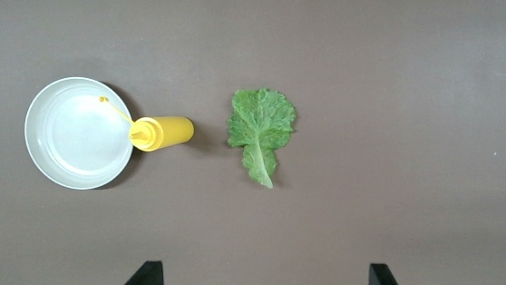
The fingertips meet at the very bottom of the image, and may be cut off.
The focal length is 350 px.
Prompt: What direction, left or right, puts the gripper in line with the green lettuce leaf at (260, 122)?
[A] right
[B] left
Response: B

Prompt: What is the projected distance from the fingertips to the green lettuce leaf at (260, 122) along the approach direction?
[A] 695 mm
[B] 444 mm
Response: B

